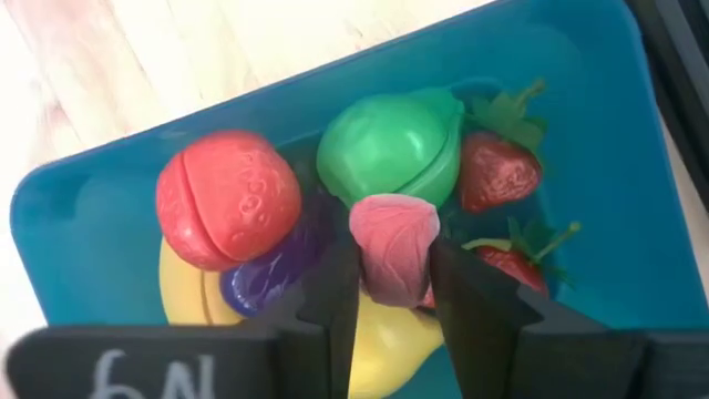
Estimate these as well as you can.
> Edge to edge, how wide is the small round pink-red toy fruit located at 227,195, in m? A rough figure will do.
0.04 m
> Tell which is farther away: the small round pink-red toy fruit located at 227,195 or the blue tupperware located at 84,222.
The blue tupperware
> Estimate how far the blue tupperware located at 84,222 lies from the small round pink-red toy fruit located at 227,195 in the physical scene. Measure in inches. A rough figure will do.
3 in
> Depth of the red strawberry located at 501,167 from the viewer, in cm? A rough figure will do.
13 cm
